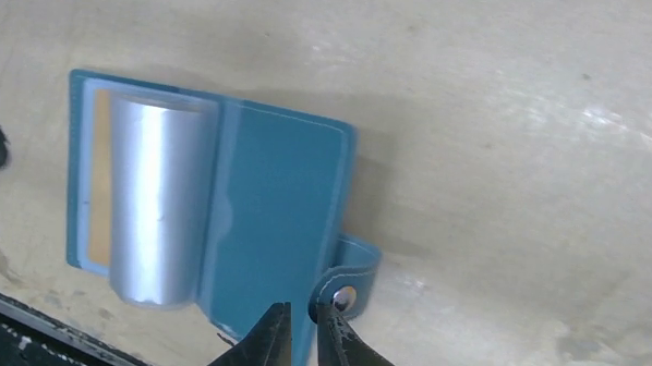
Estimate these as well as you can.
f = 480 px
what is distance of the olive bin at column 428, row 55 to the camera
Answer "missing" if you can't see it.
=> missing
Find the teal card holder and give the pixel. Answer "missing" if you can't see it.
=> column 274, row 207
